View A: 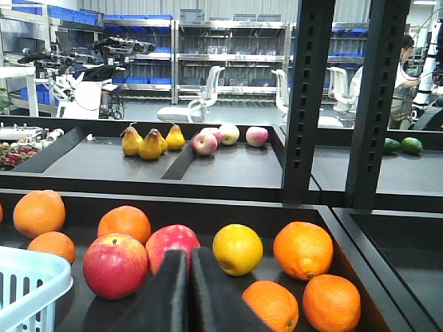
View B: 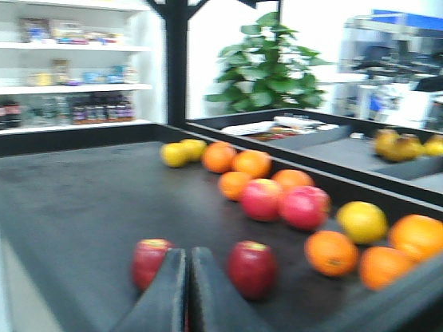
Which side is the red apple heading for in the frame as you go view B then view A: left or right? Left.
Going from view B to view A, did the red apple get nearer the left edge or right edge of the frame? Left edge.
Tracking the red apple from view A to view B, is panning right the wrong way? No.
